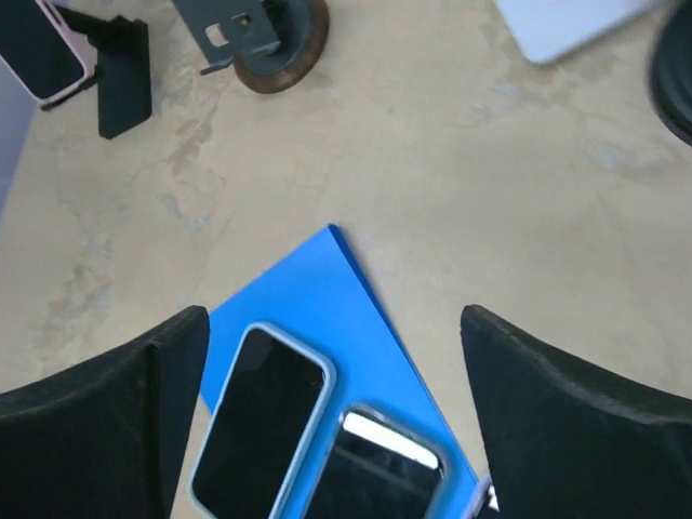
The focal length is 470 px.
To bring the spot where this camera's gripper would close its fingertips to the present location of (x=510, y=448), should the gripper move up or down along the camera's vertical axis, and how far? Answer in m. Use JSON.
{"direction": "down", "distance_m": 0.026}

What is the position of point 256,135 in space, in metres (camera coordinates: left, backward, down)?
(0.074, -0.389, -0.102)

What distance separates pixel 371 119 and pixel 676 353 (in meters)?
0.23

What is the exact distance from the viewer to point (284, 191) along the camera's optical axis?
0.37 metres

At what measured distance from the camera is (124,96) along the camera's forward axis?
0.47 meters

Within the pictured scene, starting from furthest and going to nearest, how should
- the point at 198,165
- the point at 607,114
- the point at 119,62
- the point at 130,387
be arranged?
the point at 119,62
the point at 198,165
the point at 607,114
the point at 130,387

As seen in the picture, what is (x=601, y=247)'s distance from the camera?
0.26 m

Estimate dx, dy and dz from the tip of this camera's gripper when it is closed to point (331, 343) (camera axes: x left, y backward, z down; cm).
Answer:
(0.6, -16.5, 3.9)

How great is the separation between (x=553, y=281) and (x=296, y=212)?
18.6cm

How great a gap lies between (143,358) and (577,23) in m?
0.30

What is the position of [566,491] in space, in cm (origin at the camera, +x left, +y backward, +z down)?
(-3.9, -8.3, 4.1)

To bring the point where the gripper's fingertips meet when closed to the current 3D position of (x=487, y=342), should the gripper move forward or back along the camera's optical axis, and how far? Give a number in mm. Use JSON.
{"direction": "back", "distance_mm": 23}

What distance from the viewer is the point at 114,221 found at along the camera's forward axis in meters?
0.46

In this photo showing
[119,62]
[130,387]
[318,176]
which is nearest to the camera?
[130,387]

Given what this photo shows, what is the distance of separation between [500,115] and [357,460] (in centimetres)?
23.4

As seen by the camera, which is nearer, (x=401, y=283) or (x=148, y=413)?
(x=148, y=413)

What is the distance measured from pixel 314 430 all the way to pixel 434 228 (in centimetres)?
15.3

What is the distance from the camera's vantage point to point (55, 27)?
37.9 centimetres

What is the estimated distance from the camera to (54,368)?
0.47m

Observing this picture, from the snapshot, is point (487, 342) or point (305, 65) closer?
point (487, 342)

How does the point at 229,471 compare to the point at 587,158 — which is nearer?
the point at 587,158

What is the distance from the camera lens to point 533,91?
29.0cm

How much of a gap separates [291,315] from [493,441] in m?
0.22

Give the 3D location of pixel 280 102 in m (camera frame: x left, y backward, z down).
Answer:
(0.053, -0.383, -0.128)

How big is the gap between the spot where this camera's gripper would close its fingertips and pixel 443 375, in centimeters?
16.2

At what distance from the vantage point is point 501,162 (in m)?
0.29

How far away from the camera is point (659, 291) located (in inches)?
9.59
